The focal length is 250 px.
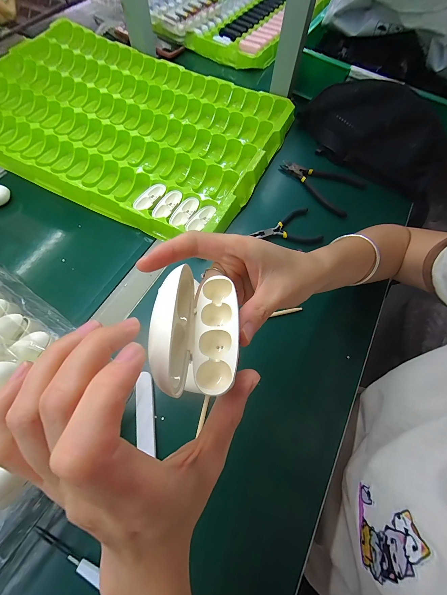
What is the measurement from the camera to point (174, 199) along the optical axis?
40.4cm

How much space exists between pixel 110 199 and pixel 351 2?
2.008ft

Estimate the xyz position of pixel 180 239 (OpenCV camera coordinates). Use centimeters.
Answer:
(-2.7, -3.6, 15.4)

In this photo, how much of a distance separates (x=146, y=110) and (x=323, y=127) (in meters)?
0.342

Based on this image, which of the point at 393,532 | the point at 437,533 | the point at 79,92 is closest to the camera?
the point at 437,533

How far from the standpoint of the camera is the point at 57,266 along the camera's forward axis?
35.7cm

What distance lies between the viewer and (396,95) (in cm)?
39.1

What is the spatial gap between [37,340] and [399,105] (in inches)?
23.68

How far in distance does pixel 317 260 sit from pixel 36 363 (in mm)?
183

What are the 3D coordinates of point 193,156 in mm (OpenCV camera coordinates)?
(-51, -243, 422)

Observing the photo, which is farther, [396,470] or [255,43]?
[255,43]

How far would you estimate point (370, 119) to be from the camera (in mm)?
421

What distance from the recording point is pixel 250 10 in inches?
26.70

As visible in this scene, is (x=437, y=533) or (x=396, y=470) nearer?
(x=437, y=533)

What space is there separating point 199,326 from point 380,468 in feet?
0.694

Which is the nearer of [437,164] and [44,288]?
[44,288]

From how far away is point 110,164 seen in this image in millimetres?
416

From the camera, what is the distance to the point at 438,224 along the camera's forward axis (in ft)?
4.686

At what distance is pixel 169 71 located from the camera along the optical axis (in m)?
0.542

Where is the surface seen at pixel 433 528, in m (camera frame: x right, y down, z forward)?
(0.135, 0.149, 0.158)

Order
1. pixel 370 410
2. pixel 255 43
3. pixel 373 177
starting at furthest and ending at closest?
pixel 255 43 > pixel 373 177 > pixel 370 410

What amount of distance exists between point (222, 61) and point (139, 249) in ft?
1.855

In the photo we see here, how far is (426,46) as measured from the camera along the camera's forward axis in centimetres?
45.6
